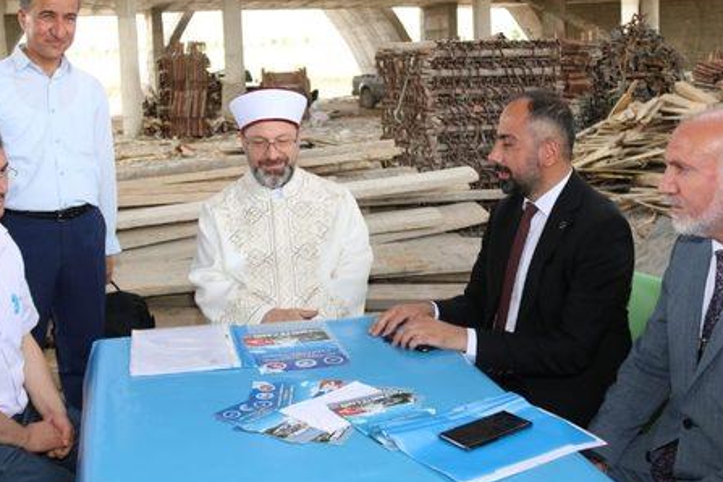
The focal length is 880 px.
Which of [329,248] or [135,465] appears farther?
[329,248]

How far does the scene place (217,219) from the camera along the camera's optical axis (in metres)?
4.14

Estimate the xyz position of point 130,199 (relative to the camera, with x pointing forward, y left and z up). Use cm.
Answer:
(737, 197, 35)

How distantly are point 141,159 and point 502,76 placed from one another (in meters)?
5.01

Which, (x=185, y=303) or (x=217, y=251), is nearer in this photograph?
(x=217, y=251)

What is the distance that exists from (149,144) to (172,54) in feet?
10.2

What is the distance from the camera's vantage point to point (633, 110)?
10489 millimetres

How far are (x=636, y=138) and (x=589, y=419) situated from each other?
6982 millimetres

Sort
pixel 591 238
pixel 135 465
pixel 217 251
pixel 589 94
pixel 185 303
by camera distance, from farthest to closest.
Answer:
pixel 589 94 → pixel 185 303 → pixel 217 251 → pixel 591 238 → pixel 135 465

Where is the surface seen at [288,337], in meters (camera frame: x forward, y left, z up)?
(3.20, 0.27, -0.35)

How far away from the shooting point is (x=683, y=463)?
2.76 metres

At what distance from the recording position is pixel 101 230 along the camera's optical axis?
14.4 feet

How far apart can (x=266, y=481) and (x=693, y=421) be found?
1.46 m

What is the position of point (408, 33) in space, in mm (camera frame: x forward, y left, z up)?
(31150, -1663, 7400)

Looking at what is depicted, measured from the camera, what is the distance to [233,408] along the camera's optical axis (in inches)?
97.6

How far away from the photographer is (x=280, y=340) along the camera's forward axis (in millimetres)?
3153

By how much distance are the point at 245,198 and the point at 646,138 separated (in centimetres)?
687

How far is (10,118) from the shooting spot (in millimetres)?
4146

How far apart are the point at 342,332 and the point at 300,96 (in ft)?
4.36

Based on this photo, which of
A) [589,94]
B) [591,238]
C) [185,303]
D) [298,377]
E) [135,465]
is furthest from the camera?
[589,94]

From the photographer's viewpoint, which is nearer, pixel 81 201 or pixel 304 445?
pixel 304 445

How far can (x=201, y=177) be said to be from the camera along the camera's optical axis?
7.80 metres

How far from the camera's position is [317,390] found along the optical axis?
259cm
